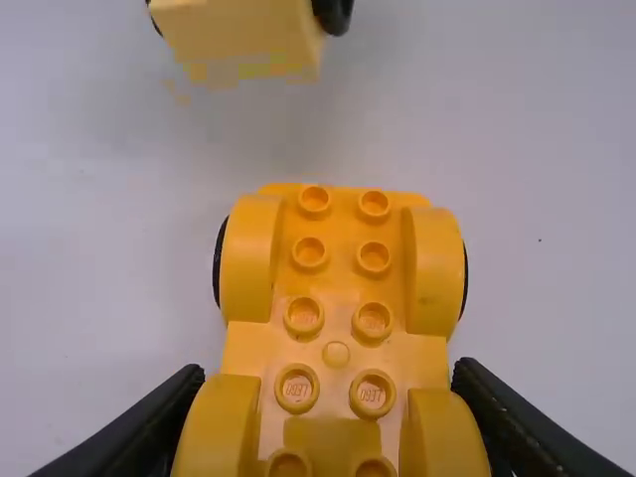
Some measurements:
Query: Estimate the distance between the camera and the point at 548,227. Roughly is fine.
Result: 128 mm
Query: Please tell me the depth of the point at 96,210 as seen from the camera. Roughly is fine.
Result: 136 mm
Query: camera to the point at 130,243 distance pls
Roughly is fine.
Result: 129 mm
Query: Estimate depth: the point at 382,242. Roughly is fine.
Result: 94 mm
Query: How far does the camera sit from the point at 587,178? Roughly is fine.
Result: 137 mm
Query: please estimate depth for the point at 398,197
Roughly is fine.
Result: 108 mm
